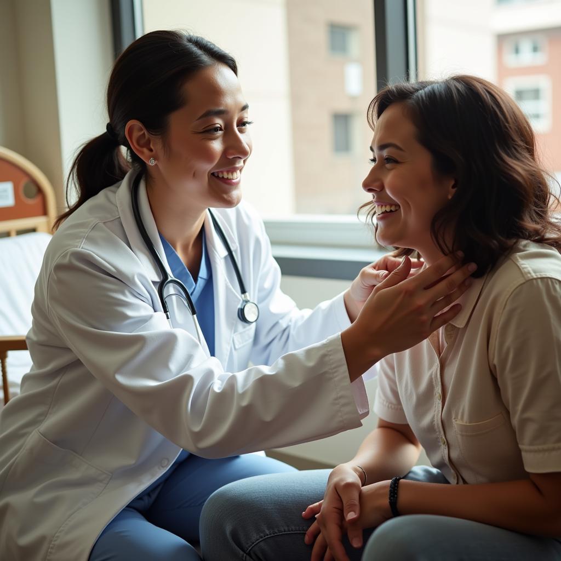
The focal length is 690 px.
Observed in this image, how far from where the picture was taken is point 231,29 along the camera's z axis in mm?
3283

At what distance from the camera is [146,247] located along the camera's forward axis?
142 cm

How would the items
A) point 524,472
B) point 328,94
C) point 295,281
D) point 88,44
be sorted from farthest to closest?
1. point 328,94
2. point 88,44
3. point 295,281
4. point 524,472

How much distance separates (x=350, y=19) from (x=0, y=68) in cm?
225

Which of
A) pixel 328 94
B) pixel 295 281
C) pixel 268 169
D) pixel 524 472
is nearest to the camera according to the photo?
pixel 524 472

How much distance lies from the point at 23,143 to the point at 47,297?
1.70m

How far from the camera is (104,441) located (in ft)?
4.36

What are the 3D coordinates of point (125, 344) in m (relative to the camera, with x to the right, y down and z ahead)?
(-0.28, 0.11, 1.23)

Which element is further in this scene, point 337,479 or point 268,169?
point 268,169

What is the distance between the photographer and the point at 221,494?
1229mm

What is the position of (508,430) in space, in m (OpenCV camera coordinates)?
(0.35, 0.23, 1.04)

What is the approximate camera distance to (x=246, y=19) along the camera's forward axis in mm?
3357

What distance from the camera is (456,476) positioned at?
1148mm

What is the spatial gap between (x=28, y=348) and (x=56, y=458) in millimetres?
262

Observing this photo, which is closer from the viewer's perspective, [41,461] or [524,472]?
[524,472]

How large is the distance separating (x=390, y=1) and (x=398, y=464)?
4.55ft

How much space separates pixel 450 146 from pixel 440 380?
389 millimetres

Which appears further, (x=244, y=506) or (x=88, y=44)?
(x=88, y=44)

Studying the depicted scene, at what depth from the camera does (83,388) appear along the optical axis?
1342 millimetres

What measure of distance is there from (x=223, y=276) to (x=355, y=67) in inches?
115

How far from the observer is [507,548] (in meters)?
0.96

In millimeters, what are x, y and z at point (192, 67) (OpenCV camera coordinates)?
(-182, -442, 1427)

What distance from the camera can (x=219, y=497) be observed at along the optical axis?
122 centimetres
